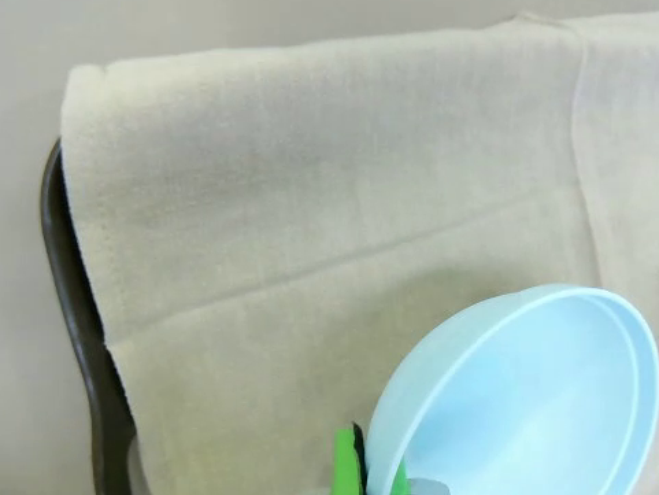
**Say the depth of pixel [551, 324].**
14.7 cm from the camera.

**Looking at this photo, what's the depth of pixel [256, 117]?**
I'd estimate 15.4 cm.

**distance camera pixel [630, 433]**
Close to 15.4 cm.

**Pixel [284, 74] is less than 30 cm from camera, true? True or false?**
True

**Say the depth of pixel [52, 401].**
About 14.4 cm.

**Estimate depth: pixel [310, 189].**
Estimated at 16.8 cm.

